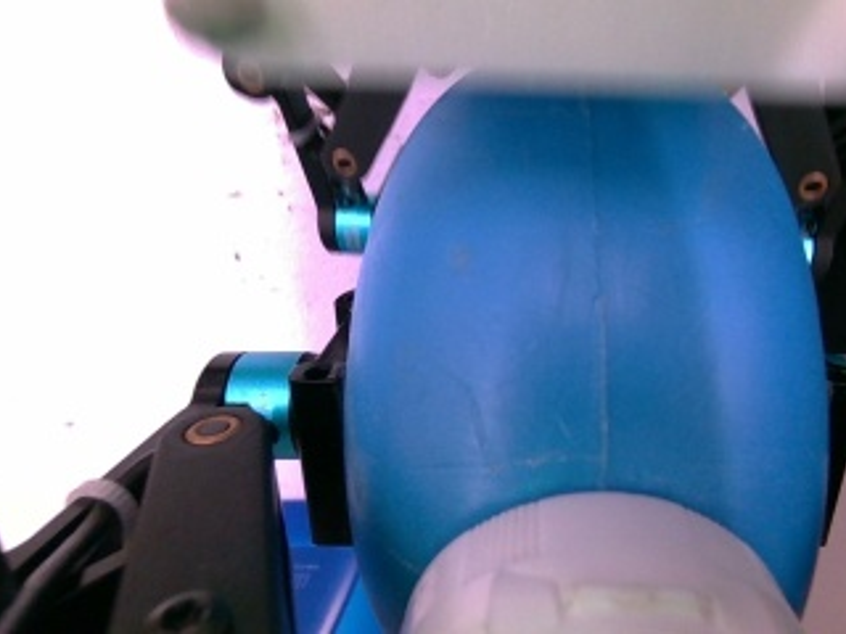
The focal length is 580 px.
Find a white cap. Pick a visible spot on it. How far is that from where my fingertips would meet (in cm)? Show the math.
Where the fingertips would meet: at (548, 355), depth: about 11.4 cm
White cap: at (588, 561), depth: about 5.4 cm
Ahead = object depth - fingertip depth = 5.4 - 11.4 = -6.0 cm
Right of the fingertips: about -0.1 cm
Down from the fingertips: about 1.5 cm
Distance = sqrt(ahead^2 + right^2 + down^2) = sqrt((-6.0)^2 + (-0.1)^2 + 1.5^2) = 6.2 cm
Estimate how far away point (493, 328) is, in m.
0.067
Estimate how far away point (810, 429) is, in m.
0.068
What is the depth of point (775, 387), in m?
0.067
